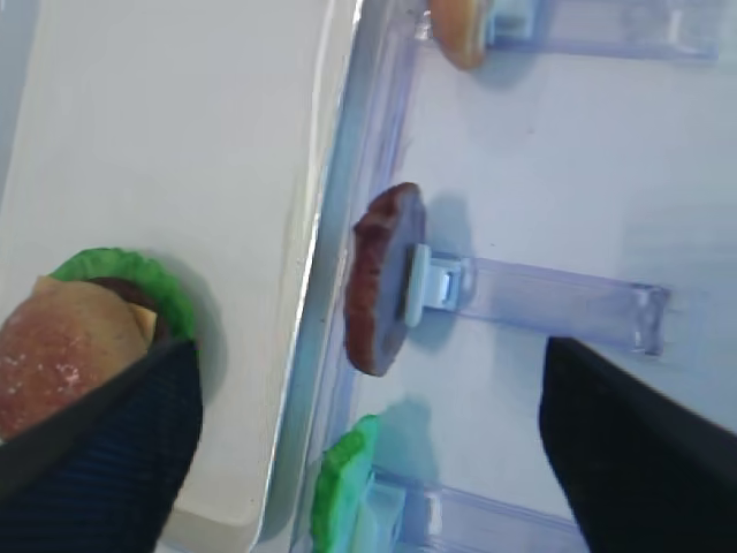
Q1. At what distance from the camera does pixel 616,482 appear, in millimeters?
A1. Its depth is about 91 mm.

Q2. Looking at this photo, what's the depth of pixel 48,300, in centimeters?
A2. I'd say 29.3 cm.

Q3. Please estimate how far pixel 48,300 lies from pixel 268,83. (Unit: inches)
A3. Around 6.8 in, point to point.

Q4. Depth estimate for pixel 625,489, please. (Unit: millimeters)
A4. It's about 87 mm away.

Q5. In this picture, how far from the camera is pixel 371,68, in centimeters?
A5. It's 32.7 cm away.

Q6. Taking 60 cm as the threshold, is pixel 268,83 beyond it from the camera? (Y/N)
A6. N

